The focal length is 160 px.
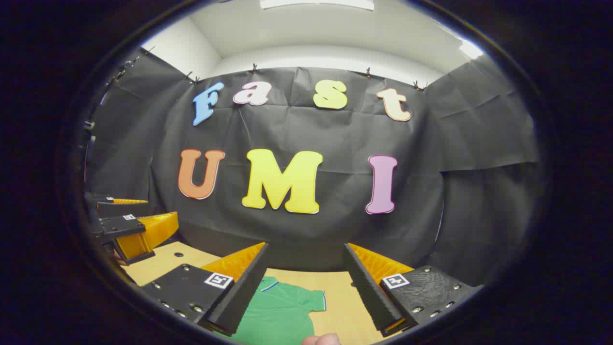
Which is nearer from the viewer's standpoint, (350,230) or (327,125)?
(350,230)

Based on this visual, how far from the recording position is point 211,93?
2.525ft

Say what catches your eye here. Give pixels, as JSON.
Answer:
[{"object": "shirt", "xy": [279, 315]}]

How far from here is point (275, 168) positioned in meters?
0.694

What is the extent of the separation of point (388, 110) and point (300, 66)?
2.253 feet

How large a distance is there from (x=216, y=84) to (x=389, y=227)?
1.444m

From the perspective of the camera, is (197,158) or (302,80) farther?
(302,80)

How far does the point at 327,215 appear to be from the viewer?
649mm

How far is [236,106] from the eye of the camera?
2.427 ft

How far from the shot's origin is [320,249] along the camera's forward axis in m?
0.628

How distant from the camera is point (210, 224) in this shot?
617 millimetres

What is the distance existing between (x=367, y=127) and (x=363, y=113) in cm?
10.0

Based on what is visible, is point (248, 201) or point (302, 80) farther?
point (302, 80)

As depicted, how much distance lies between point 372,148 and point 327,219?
438 mm

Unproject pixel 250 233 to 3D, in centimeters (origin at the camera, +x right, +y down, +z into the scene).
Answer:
(-25.9, 31.8, 62.9)

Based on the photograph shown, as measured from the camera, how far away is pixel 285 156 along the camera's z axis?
0.708 metres

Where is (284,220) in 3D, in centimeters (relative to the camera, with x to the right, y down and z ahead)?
(-9.8, 24.1, 64.8)

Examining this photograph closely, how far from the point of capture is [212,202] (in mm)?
642
